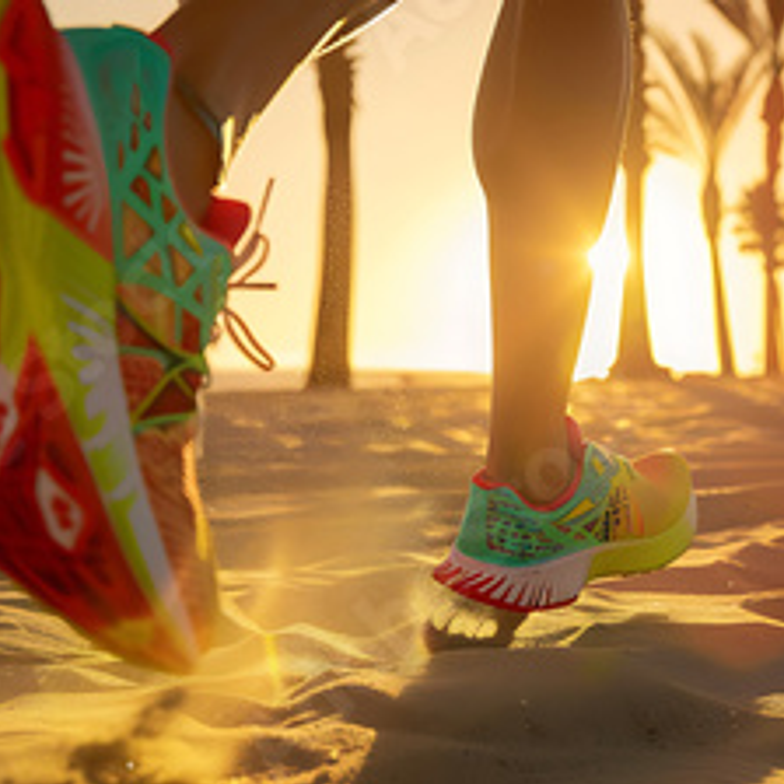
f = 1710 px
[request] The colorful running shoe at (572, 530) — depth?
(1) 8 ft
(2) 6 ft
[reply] (2)
